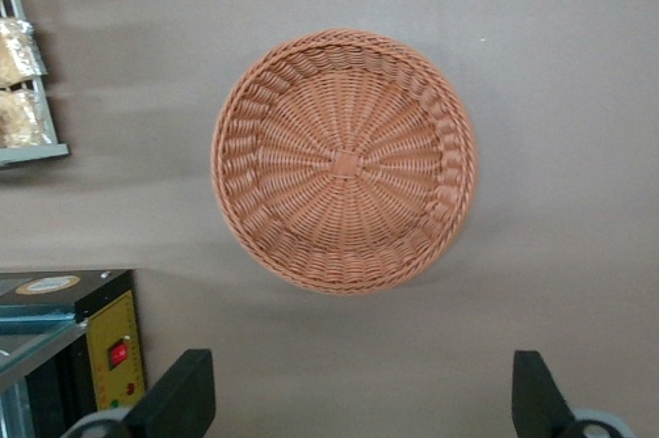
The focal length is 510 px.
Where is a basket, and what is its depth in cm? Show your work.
Pixel: (344, 168)
Edges: (344, 30), (344, 294)
Apparent size = 294 - 30 = 264 px
Actual size ~ 29.2 cm
Distance = focal length * actual size / apparent size = 510 * 29.2 / 264 = 56.4 cm
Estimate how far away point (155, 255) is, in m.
0.634
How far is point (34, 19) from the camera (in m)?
0.584
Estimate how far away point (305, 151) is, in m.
0.602
